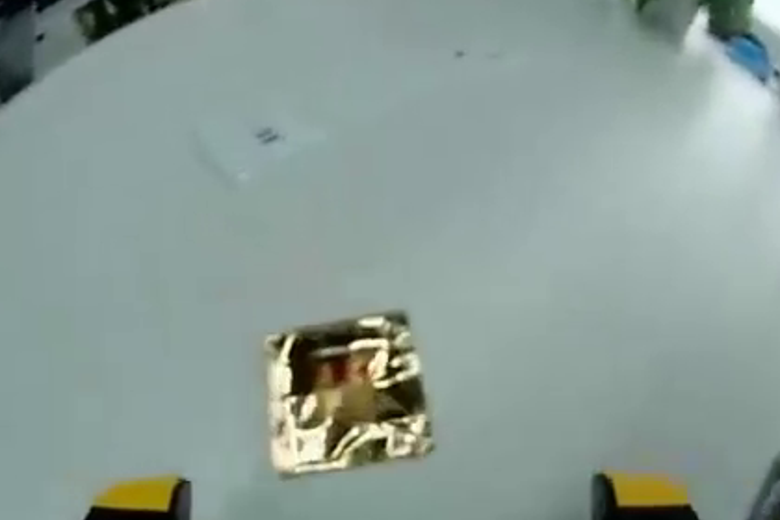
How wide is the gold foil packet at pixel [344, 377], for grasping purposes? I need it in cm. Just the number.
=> 6.3
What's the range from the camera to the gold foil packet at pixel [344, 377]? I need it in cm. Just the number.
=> 16.1
